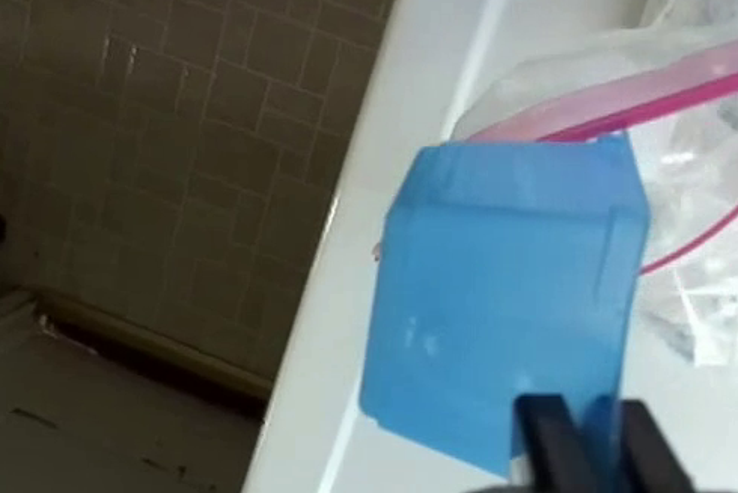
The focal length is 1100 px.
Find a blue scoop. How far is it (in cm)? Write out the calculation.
Location: (518, 217)
Opposite edges: (481, 467), (528, 145)
Size in the image = √((528 − 481)² + (467 − 145)²) = 325 px
Physical size ≈ 5.1 cm
Distance from the camera = focal length × physical size / size in the image = 1100 × 5.1 / 325 = 17.3 cm
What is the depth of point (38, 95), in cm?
147.9
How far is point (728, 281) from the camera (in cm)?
41.2
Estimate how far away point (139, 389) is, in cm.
157.6
